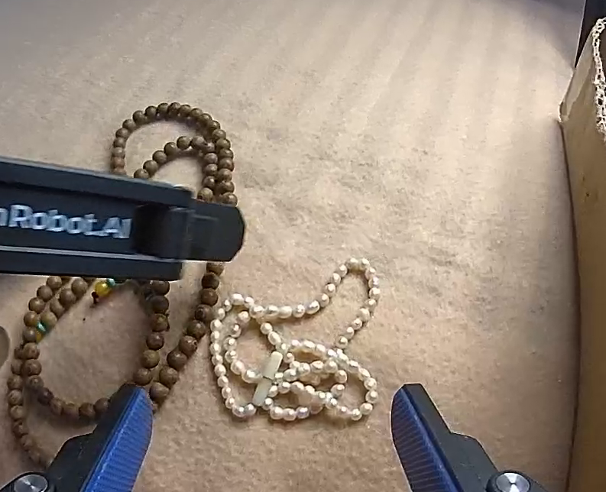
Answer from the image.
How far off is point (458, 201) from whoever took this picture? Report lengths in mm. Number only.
187
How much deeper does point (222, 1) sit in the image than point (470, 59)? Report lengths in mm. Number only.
44
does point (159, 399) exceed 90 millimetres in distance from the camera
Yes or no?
Yes.
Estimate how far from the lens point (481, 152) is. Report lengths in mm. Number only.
201
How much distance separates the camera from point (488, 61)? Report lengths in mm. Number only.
237
